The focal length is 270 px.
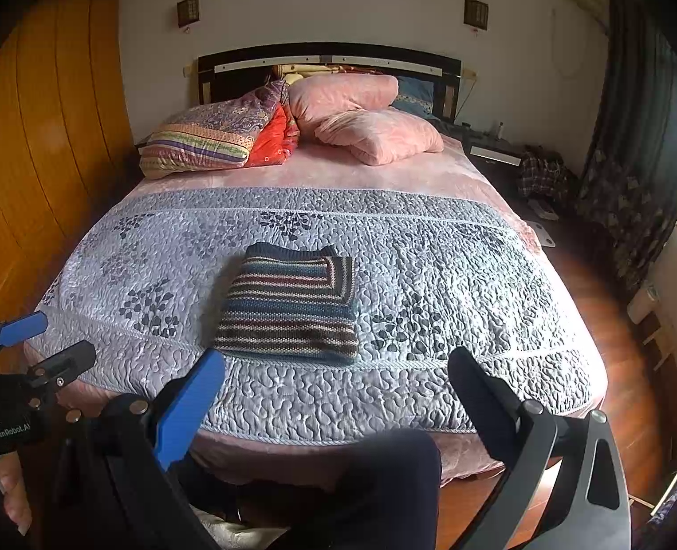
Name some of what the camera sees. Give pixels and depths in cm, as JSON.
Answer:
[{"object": "striped knit garment", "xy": [293, 306], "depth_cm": 47.0}, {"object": "grey quilted bedspread", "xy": [446, 268], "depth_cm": 63.0}, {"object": "nightstand", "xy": [495, 155], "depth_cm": 151.0}]

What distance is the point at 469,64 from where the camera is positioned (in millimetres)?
1311

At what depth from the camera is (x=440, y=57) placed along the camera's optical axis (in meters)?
1.31

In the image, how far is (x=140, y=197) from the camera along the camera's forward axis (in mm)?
862

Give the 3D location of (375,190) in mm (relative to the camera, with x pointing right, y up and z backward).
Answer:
(125, 288, -884)

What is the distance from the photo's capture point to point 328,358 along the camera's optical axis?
0.44 metres

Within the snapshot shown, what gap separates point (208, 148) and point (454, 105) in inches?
65.31

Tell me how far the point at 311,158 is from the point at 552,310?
1049 mm

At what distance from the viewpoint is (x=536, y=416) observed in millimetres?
61

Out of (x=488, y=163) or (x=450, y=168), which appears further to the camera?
(x=488, y=163)

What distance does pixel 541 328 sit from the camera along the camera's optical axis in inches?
19.89

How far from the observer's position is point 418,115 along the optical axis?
1408mm

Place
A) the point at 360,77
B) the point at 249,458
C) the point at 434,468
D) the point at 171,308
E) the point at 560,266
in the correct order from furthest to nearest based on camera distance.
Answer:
the point at 560,266 > the point at 360,77 > the point at 171,308 > the point at 249,458 > the point at 434,468

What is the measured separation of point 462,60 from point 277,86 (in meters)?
1.37

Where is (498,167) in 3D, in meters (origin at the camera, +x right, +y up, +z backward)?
(1.154, 0.779, -1.586)

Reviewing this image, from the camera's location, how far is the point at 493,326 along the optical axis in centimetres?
50.8

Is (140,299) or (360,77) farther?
(360,77)

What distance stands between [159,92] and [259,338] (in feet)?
7.46
